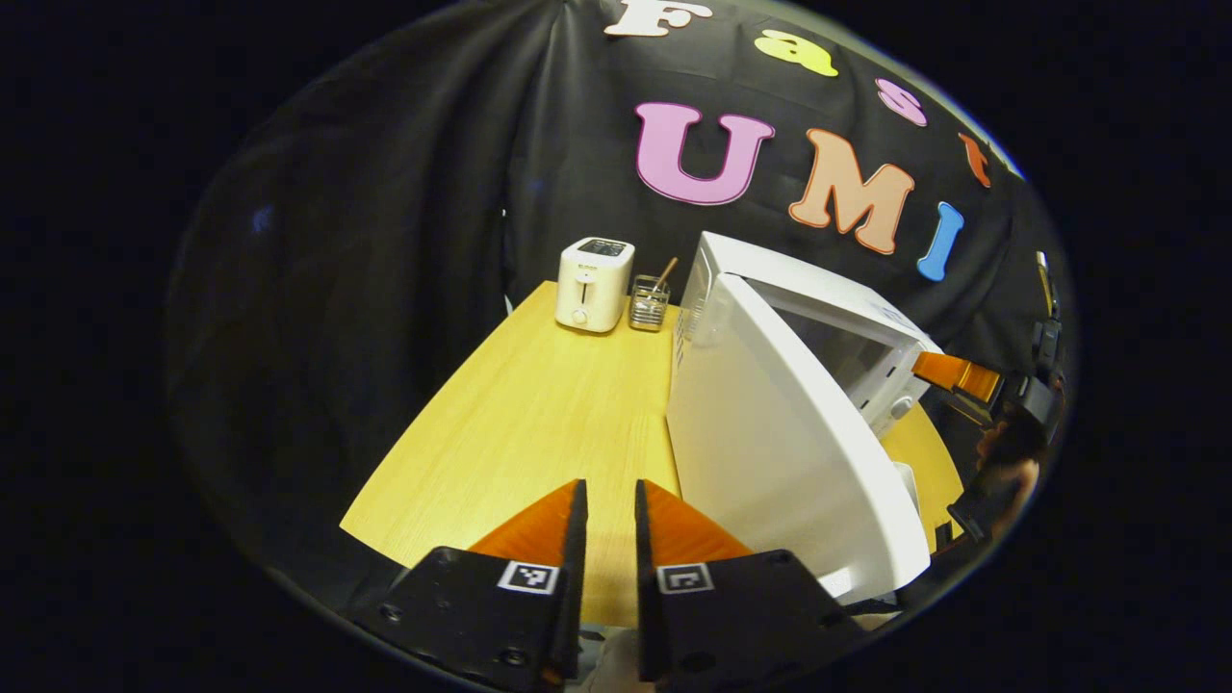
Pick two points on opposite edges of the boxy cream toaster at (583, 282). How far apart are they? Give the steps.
Physical size ≈ 12.9 cm
Opposite edges: (559, 278), (627, 290)
Apparent size = √((627 - 559)² + (290 - 278)²) = 69 px
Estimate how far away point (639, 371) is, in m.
0.514
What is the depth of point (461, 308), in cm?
66.5
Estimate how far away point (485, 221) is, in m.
0.629
